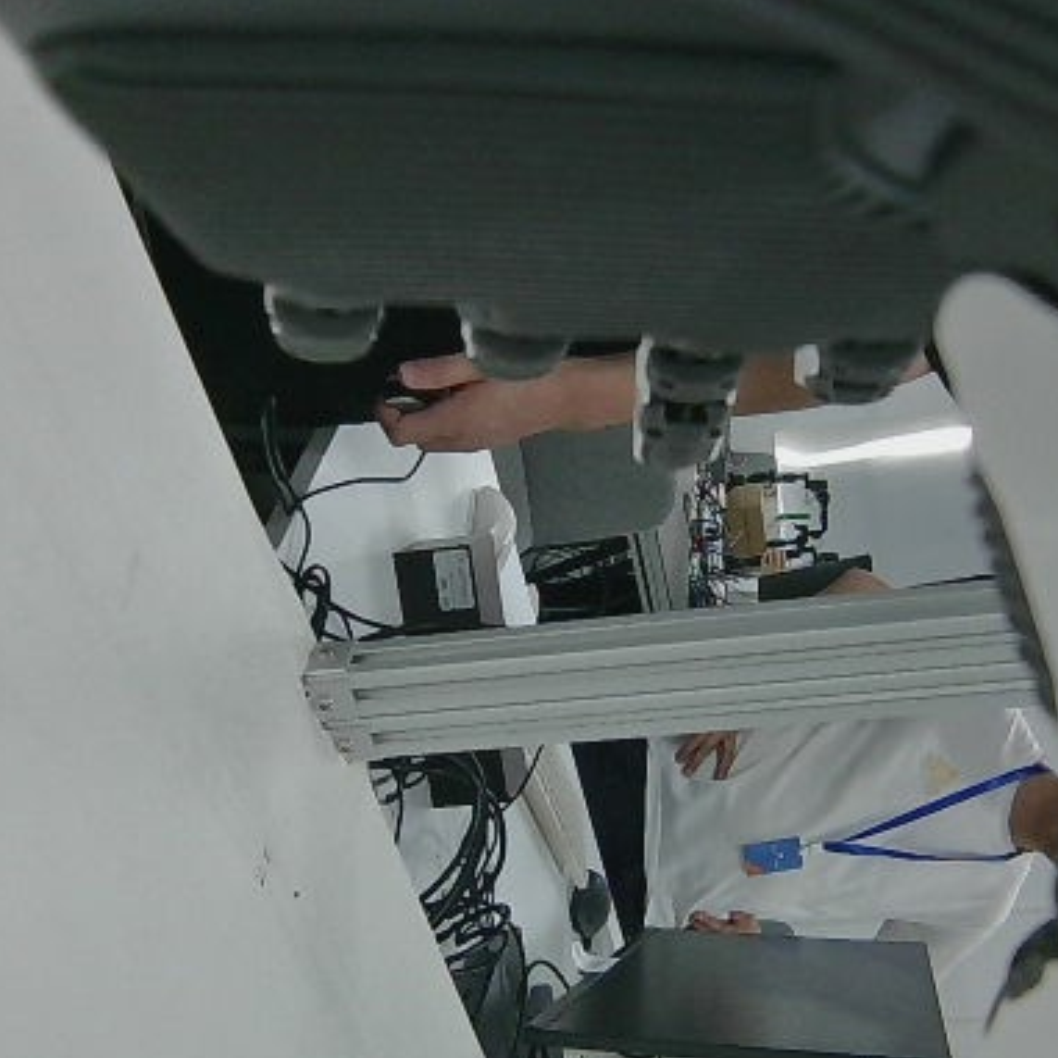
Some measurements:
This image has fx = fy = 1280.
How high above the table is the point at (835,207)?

It's 28.8 cm up.

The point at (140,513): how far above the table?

Its height is 0.0 cm.

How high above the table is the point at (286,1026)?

It's 0.0 cm up.

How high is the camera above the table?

The camera is at 28.6 cm.

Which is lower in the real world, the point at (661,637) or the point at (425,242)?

The point at (661,637) is lower.

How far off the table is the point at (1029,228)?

Its height is 29.9 cm.

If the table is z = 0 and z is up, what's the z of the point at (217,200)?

Its height is 24.7 cm.

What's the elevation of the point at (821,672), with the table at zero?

It's 27.1 cm up.

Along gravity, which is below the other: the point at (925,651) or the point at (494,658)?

The point at (494,658) is lower.

